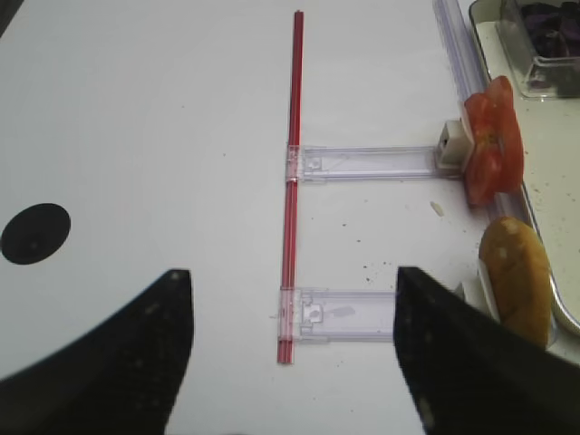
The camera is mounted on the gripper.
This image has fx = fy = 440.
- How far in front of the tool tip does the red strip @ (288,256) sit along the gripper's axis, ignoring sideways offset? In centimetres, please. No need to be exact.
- Around 21 centimetres
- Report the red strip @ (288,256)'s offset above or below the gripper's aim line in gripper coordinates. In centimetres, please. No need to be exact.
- 10 centimetres down
